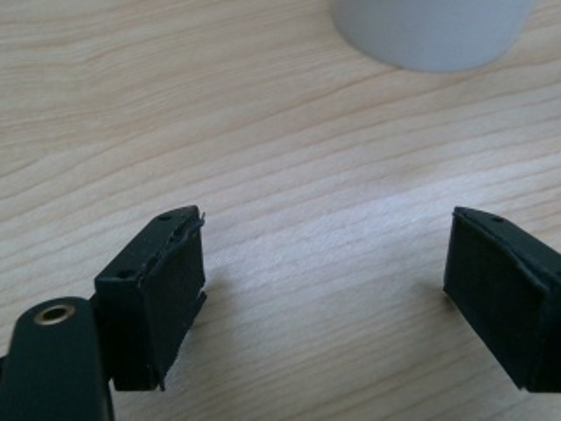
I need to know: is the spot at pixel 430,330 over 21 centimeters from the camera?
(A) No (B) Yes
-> (A)
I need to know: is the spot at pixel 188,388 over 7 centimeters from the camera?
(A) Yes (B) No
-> (A)
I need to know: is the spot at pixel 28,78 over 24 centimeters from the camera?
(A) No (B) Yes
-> (A)
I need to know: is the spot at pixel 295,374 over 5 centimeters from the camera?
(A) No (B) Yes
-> (B)
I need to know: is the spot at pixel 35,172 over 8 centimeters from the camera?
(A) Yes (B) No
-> (A)
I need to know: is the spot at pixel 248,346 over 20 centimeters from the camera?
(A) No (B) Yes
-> (A)
